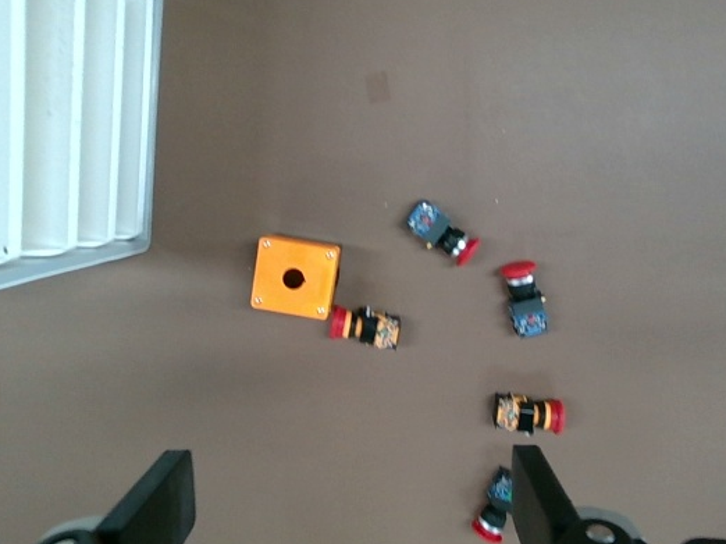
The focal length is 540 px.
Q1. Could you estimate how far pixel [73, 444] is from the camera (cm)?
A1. 65.0 centimeters

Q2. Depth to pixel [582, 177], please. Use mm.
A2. 568 millimeters

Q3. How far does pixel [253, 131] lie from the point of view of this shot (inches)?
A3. 22.9 inches

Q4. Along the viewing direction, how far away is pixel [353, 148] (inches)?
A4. 22.8 inches

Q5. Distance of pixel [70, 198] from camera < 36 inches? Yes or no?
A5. yes

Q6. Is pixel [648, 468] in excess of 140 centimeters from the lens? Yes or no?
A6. no

